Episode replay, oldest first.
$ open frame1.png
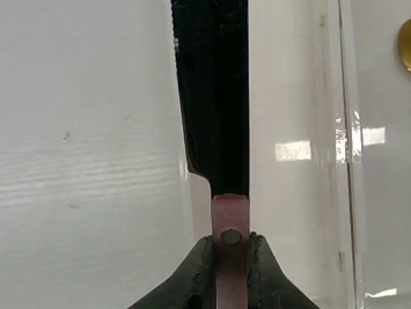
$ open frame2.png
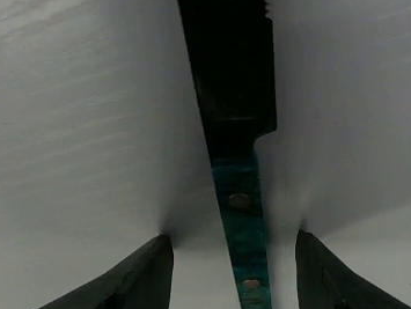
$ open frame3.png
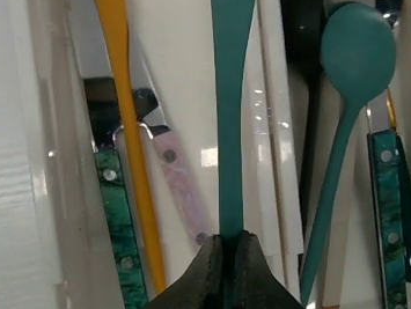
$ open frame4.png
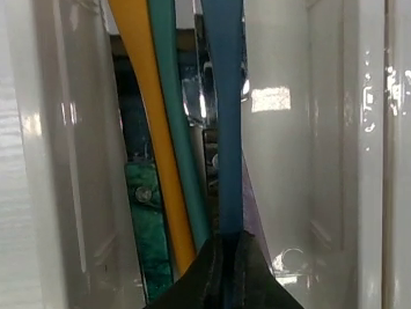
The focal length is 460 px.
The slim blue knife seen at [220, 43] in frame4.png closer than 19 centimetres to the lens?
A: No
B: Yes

B

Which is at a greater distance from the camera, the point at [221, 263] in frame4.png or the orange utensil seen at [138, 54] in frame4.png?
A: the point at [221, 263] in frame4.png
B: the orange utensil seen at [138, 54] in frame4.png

B

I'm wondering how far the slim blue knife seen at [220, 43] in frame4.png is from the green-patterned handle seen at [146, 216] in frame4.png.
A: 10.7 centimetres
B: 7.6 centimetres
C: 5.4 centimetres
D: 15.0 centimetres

B

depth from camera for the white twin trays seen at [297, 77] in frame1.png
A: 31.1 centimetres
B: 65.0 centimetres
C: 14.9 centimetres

A

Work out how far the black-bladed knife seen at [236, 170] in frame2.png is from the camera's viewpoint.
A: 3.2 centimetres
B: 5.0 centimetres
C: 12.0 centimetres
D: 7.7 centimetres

C

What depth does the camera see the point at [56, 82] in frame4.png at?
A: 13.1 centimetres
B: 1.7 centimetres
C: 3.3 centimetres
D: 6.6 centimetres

A

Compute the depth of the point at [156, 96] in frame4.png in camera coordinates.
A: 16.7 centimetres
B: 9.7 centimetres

A

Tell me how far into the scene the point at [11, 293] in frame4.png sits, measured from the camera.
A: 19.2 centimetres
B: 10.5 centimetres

A

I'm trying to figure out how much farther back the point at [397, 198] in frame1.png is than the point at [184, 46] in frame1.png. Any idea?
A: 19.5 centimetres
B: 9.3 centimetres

A

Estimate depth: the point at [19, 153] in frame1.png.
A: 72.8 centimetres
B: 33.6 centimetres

B

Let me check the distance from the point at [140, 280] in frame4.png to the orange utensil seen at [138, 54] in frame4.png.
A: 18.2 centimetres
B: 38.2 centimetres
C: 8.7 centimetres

C

